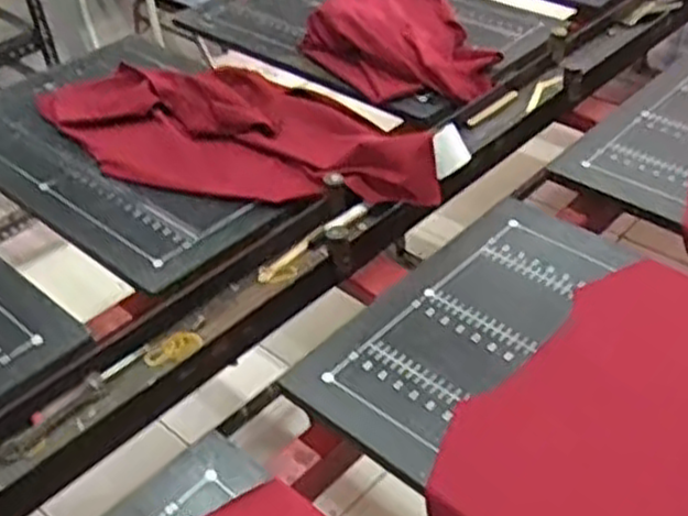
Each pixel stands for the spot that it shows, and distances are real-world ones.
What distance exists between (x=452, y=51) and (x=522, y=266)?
56.2 centimetres

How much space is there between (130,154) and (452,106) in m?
0.487

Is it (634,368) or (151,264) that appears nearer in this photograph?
(634,368)

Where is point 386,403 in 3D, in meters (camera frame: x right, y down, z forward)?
(0.042, 0.141, 0.801)

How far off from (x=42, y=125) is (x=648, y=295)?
91.8 cm

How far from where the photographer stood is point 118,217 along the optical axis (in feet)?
3.551

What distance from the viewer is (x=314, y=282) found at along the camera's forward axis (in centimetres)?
92.3

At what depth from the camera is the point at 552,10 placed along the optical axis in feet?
5.326

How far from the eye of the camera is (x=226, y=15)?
161.7cm

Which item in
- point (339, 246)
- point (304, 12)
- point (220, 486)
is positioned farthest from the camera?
point (304, 12)

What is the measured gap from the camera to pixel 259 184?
111.4 centimetres

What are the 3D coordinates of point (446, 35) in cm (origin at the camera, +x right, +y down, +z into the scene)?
(17.7, -38.5, 143.1)

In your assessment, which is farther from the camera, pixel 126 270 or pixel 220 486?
pixel 126 270

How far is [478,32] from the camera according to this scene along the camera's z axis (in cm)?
149.4

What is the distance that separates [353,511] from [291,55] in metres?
0.885

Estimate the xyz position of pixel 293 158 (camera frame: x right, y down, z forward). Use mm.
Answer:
(-71, -139, 1162)

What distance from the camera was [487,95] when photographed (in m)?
1.229

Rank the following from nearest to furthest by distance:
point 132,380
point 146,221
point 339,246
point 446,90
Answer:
point 132,380 < point 339,246 < point 146,221 < point 446,90

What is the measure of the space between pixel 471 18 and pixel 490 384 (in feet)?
3.001

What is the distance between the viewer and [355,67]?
53.92 inches

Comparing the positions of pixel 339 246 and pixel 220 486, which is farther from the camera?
pixel 339 246

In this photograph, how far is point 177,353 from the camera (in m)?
0.882

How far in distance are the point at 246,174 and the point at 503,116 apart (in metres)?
0.386
